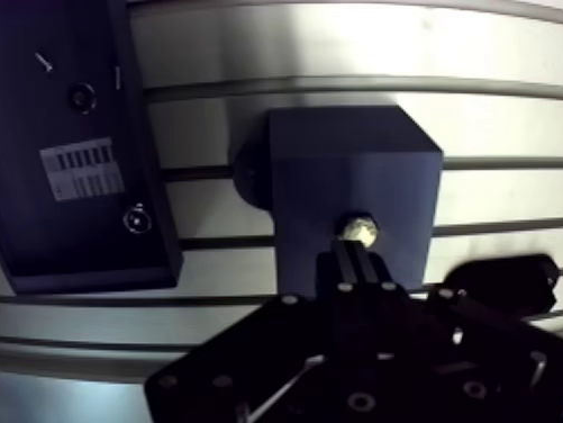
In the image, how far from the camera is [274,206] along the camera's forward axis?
18.3 centimetres

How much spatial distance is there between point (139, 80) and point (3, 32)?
0.296ft

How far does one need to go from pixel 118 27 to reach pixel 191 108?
0.064m

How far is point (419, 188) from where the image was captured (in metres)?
0.182

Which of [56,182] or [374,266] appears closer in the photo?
[374,266]

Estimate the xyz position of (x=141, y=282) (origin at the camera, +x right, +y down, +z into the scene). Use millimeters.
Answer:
(-86, 44, 252)

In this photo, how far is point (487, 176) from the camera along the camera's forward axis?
0.845 ft

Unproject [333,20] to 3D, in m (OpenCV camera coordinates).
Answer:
(0.027, -0.100, 0.209)

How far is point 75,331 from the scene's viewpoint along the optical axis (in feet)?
1.036

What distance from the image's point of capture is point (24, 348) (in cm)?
32.9

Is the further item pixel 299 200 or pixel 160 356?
pixel 160 356

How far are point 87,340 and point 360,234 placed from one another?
0.256m

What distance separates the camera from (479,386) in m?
0.081

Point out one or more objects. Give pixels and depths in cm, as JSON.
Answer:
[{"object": "shallow dark tray", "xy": [11, 225], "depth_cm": 25.4}, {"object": "dark blue block", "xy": [357, 158], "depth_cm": 17.4}, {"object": "slotted worktop", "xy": [538, 111], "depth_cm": 23.5}]

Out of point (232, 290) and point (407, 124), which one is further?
point (232, 290)

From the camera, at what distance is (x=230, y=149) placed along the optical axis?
0.803 ft

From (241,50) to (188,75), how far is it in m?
0.032

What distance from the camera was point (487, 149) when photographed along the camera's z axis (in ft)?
0.811
